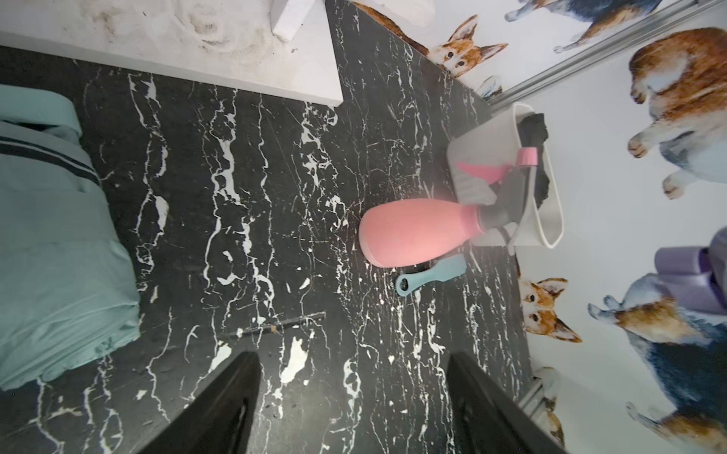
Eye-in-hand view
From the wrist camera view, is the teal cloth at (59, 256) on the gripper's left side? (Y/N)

Y

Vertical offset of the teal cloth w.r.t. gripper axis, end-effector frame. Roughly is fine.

Move 1 cm up.

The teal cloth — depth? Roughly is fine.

Around 14 cm.

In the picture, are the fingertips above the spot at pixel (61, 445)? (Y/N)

Y.

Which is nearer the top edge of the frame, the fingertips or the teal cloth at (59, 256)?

The teal cloth at (59, 256) is nearer the top of the frame than the fingertips.

